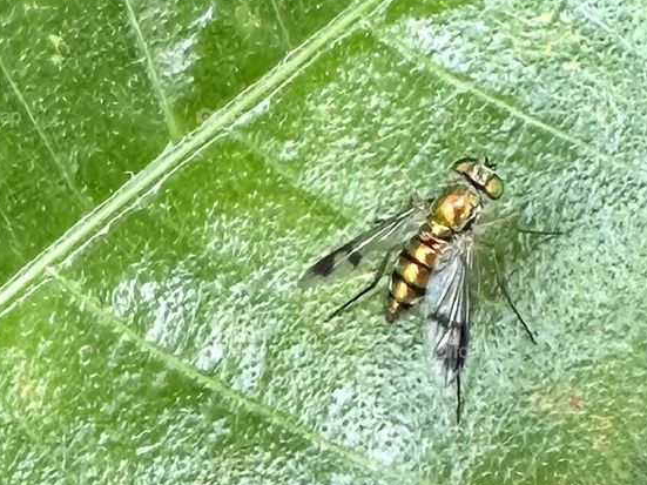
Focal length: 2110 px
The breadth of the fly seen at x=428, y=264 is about 7 mm.
